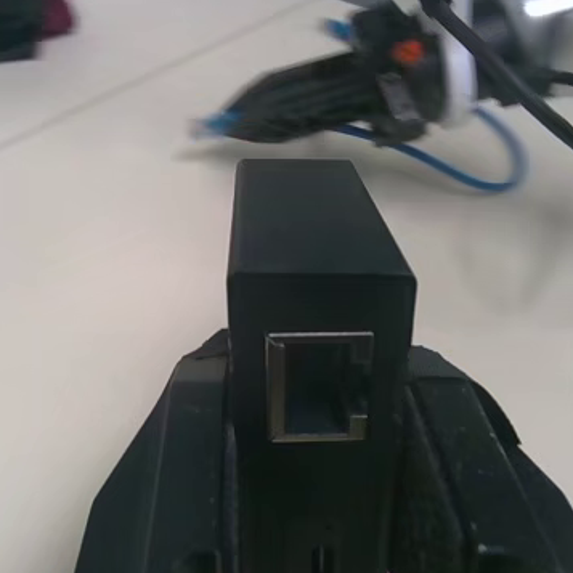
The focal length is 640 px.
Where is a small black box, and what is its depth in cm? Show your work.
Location: (320, 291)
Opposite edges: (231, 402), (400, 402)
Size in the image = 400 - 231 = 169 px
Physical size: about 1.9 cm
Depth = focal length * physical size / size in the image = 640 * 1.9 / 169 = 7.2 cm
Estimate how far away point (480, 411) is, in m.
0.074
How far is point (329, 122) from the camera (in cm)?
30.9
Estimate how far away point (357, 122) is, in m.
0.312
